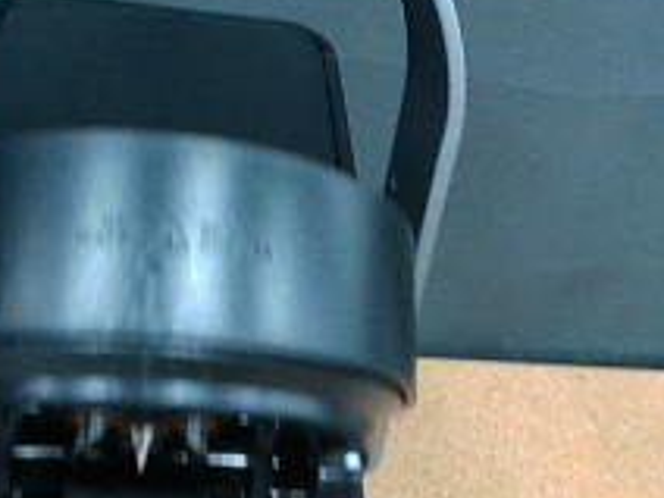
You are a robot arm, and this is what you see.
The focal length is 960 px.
Q: Answer this for the image: the surface at (571, 427) closer to the camera than the surface at (405, 361)? Yes or no?
A: No.
Q: What depth does the camera see the surface at (292, 148) at? Report lengths in metres.
A: 0.294 metres.
Q: how much behind the surface at (61, 36) is the surface at (606, 120)
Report lengths in metres.
A: 0.264 metres.
Q: Please tell me the depth of the surface at (277, 39) as seen from the camera. Report lengths in metres.
A: 0.334 metres.
Q: How far away from the viewer does the surface at (546, 333) sit? Report lengths in metres.
A: 0.681 metres.
